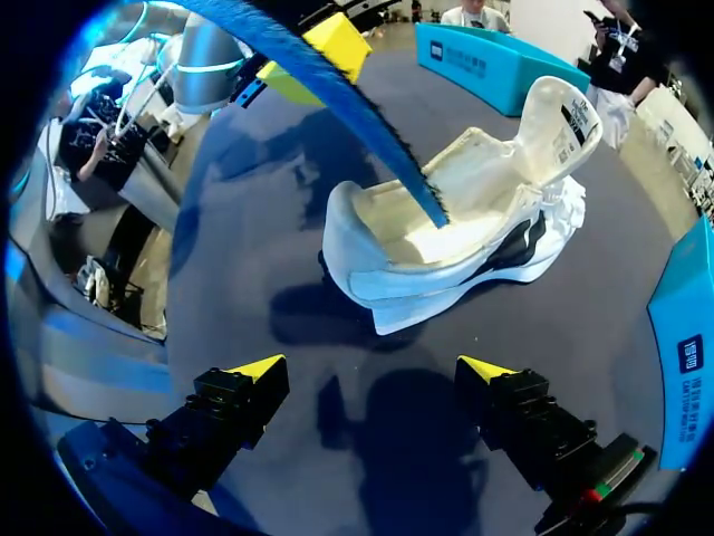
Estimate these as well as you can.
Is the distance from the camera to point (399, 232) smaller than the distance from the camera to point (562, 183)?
Nope.
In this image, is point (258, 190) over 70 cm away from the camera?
Nope.
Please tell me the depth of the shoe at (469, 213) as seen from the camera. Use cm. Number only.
20.2
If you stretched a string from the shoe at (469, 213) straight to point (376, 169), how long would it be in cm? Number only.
14.0
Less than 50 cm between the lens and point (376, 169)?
Yep.
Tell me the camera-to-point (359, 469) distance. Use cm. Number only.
15.2
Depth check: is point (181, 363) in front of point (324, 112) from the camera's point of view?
Yep.
